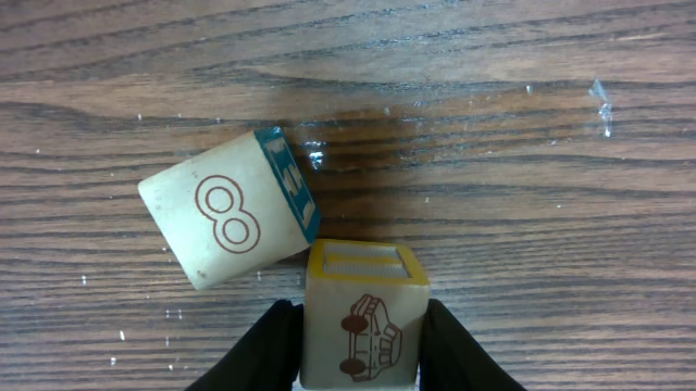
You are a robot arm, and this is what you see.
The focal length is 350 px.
[request] I want to know how far the point at (245, 86) is from the camera.
[reply] ~4.1 inches
[request] How much distance separates the camera from the point at (220, 78)?
[reply] ~4.1 inches
[request] In this image, is the point at (361, 280) over 2 inches away from the camera?
[reply] yes
[request] I want to know how far the point at (102, 300) is from the camera.
[reply] ~4.7 inches
[request] Kindly provide the distance between the point at (361, 280) and the point at (102, 300).
[reply] ~3.7 inches
[request] is the point at (596, 38) closer than 5.3 inches to the camera
[reply] yes
[request] depth of the point at (421, 168)
[reply] ~4.3 inches
